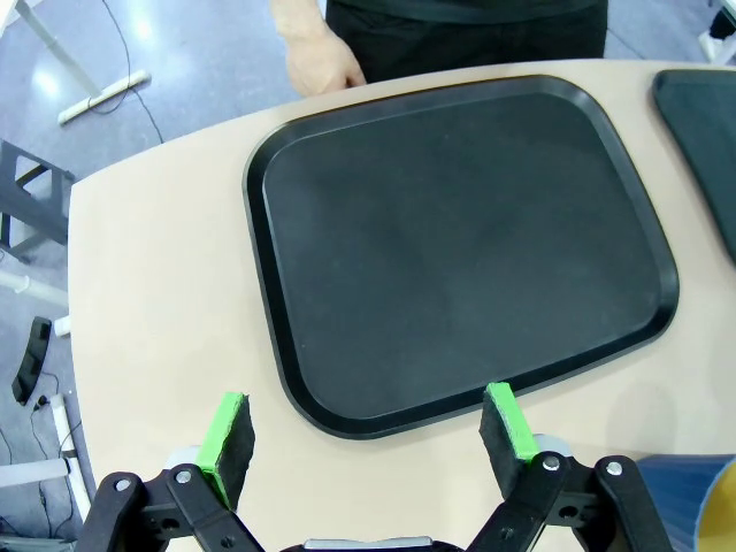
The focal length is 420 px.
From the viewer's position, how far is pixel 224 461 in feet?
0.345

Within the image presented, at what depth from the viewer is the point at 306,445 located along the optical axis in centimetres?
29.1

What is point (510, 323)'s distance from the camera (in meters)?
0.302

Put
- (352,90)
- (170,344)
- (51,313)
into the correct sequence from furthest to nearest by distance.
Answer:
(51,313)
(352,90)
(170,344)

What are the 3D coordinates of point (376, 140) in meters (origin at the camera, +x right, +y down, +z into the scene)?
(0.008, -0.122, 0.343)

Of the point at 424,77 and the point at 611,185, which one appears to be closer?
the point at 611,185

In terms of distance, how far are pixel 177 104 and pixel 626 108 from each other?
154.5 centimetres

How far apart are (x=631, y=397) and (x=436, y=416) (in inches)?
6.76

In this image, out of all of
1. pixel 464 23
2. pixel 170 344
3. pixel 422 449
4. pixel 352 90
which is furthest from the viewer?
pixel 464 23

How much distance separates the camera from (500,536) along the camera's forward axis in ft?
0.239

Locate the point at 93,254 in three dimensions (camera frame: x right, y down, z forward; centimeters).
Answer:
(-25.7, -2.7, 33.3)

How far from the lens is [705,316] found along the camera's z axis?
30.0 cm

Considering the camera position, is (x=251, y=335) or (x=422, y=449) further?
(x=251, y=335)

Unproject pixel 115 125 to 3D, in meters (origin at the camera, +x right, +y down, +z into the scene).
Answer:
(-1.029, -0.643, 1.403)

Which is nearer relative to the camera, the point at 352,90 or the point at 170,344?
the point at 170,344

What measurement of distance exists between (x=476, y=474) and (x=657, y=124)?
0.395 metres

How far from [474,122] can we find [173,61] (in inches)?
65.38

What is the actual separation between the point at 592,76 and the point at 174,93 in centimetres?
155.5

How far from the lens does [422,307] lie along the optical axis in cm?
30.7

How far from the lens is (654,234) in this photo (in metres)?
0.310

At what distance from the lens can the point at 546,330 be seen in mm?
300

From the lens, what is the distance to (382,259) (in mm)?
317

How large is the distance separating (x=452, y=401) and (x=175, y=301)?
0.233 meters
